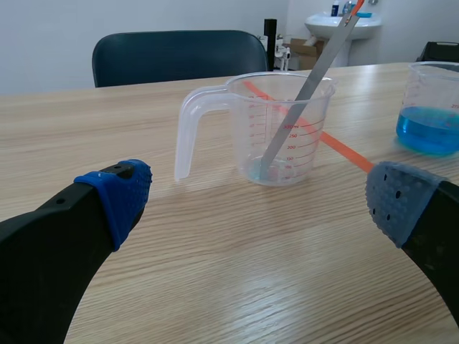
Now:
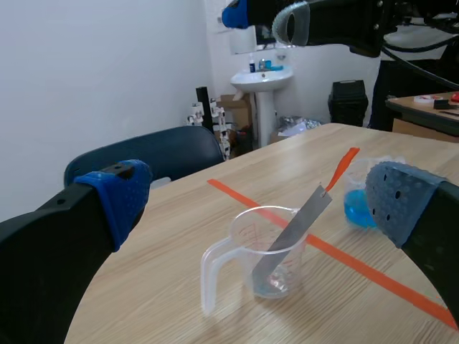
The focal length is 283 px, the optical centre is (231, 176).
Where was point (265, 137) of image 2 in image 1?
hidden
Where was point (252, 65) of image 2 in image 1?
[336, 7]
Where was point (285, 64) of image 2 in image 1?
[375, 11]
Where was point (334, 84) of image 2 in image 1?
[429, 43]
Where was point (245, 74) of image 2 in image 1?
[324, 17]
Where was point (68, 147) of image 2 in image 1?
hidden
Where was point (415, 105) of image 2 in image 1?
out of view
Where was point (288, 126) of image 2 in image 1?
hidden
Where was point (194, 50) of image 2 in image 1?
out of view
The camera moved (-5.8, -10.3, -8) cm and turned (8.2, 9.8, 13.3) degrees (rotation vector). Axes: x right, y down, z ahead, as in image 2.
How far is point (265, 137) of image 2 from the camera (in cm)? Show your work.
Same point in image 1: hidden, so can't triangulate
Estimated depth: about 254.8 cm
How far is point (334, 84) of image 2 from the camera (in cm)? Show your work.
Same point in image 1: (429, 43)
Lens distortion: small
With the camera's turn undone = (429, 43) rotated by (-8.2, -9.8, -13.3) degrees = (330, 68)
Parallax in y = 68 - 84 = -16 px
Pixels from centre = 68 - 176 = -108 px
Depth = (focal length * move down - pixels from centre * move ahead) / parallax = (283 * (-10.3) - (-108) * (-8)) / (-16) = (-2914.9 - 864) / (-16) = -3778.9 / (-16) = 236.2 cm
